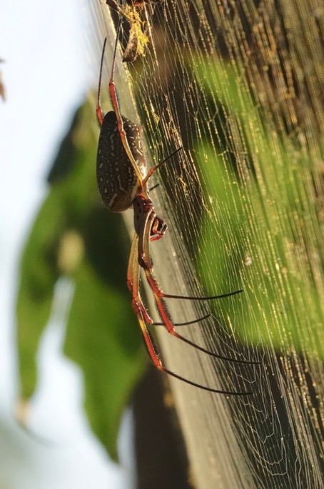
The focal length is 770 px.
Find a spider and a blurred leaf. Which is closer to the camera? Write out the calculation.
Spider: pixel (147, 223), depth ≈ 19.2 cm
Blurred leaf: pixel (94, 280), depth ≈ 28.5 cm
Depths: 19.2 < 28.5
Answer: spider
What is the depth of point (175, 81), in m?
0.196
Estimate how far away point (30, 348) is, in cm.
27.3
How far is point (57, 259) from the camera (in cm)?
28.3
